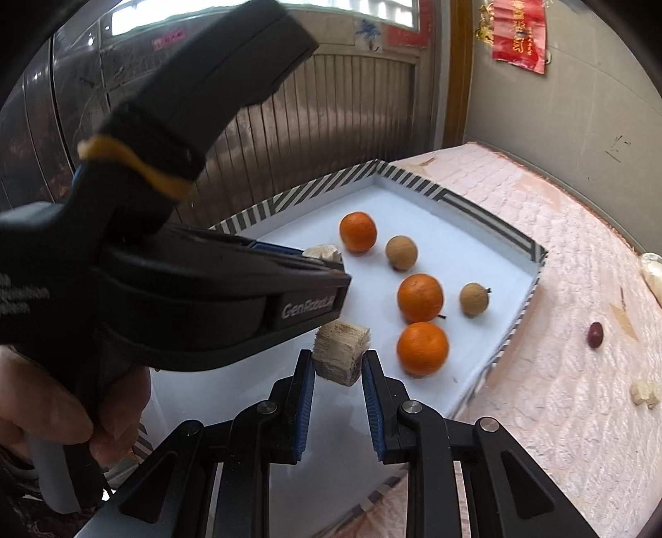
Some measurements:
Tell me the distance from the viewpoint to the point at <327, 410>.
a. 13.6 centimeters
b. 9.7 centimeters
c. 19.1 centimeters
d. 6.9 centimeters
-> a. 13.6 centimeters
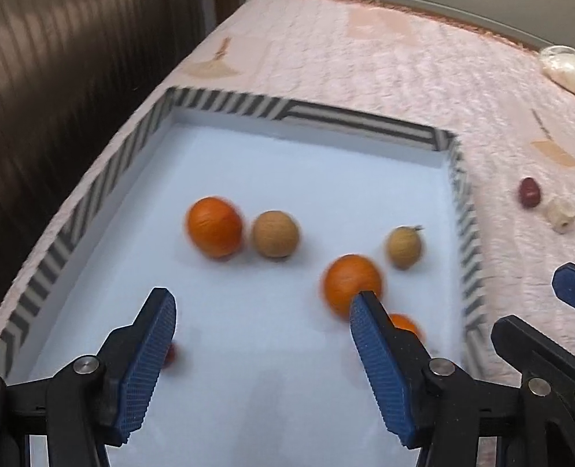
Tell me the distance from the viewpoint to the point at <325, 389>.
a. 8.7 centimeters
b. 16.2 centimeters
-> b. 16.2 centimeters
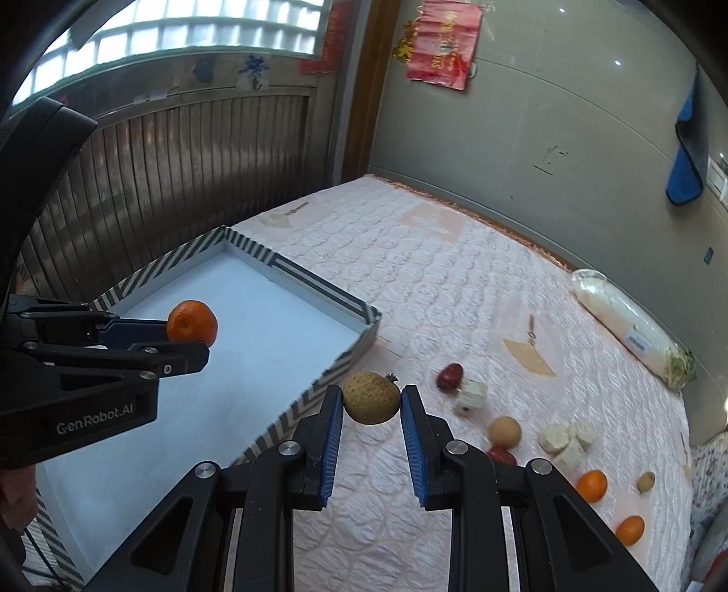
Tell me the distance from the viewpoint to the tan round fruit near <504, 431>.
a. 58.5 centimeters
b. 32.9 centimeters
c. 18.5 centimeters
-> c. 18.5 centimeters
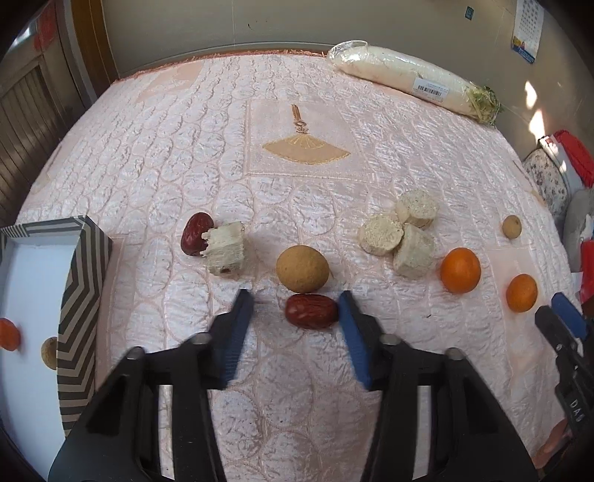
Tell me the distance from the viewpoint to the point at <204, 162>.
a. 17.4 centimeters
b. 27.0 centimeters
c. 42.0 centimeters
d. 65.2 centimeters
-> a. 17.4 centimeters
